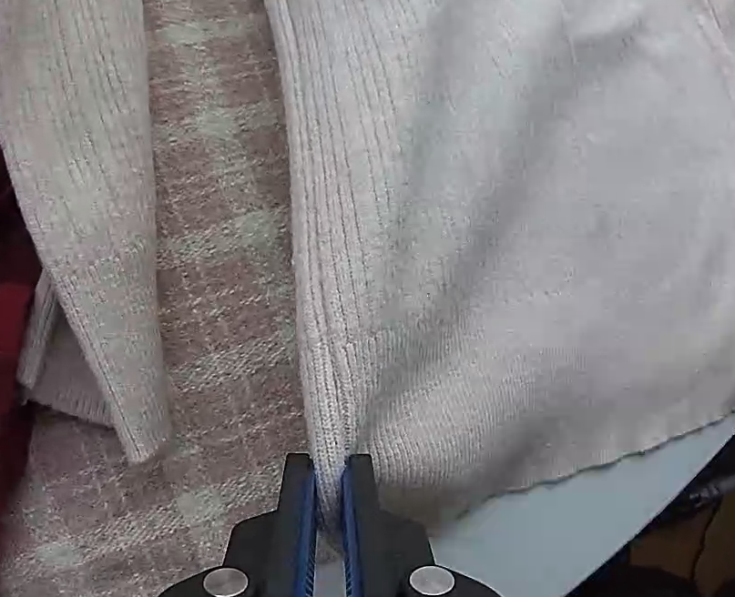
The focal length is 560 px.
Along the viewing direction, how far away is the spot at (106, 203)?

133 millimeters

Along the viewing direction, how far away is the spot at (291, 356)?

174 millimeters

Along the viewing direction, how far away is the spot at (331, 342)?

138 millimeters

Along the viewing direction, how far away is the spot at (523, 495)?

204 millimeters

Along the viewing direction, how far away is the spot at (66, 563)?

136 millimeters

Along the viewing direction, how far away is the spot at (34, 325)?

132 millimeters

